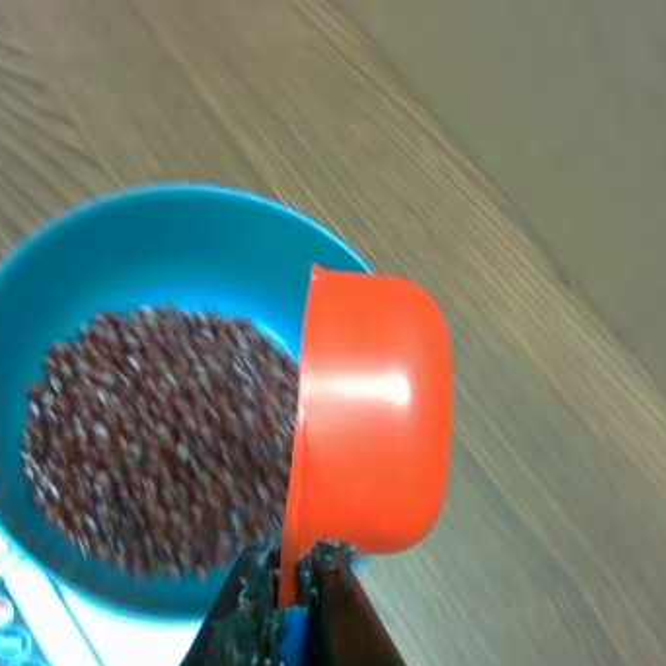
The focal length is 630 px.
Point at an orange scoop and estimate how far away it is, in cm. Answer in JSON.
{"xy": [372, 454], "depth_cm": 11.5}
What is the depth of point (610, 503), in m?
0.37
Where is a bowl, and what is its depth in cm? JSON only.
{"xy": [189, 246], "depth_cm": 28.1}
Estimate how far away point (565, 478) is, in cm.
37.3
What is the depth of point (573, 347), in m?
0.42
